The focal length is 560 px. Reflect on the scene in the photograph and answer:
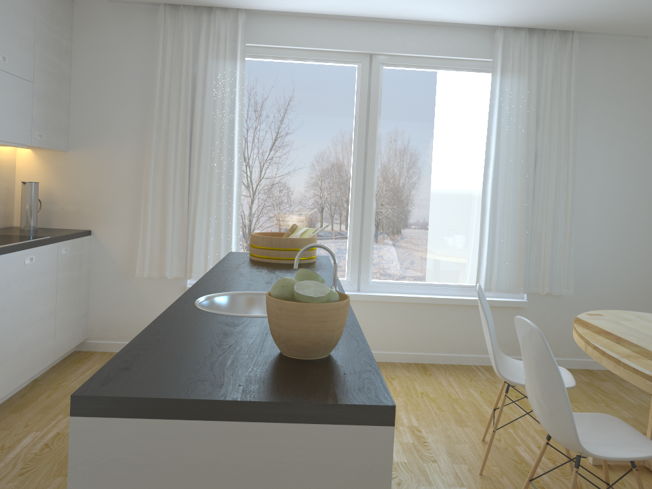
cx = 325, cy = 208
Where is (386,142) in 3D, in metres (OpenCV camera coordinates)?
(0.49, -0.54, 4.57)

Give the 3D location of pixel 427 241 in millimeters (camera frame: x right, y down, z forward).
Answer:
(832, 268, 4617)

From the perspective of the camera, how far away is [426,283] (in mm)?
4615

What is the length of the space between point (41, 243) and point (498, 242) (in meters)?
3.27

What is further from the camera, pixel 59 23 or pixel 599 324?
pixel 59 23

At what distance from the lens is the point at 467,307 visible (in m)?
4.56

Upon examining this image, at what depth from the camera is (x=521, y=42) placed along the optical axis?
14.6 feet

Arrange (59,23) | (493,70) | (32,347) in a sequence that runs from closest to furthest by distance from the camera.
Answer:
(32,347), (59,23), (493,70)

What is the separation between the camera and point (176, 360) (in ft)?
4.14

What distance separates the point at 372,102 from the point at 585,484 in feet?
9.73

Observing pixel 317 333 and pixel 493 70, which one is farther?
pixel 493 70

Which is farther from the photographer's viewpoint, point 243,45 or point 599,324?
point 243,45

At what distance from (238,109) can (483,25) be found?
2055 mm

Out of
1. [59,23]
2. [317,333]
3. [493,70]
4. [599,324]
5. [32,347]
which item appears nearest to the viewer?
[317,333]

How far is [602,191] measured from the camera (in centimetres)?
458

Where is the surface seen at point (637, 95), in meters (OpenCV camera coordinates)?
(2.53, -0.92, 4.57)

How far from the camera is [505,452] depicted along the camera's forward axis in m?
3.02

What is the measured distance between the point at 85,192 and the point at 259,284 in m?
2.64

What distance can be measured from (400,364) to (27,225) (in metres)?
3.03

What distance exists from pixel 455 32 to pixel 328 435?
4.01 m

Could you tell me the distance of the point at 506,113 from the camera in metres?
4.45

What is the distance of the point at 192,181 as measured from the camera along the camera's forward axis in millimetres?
4310

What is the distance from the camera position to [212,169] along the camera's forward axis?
432 centimetres
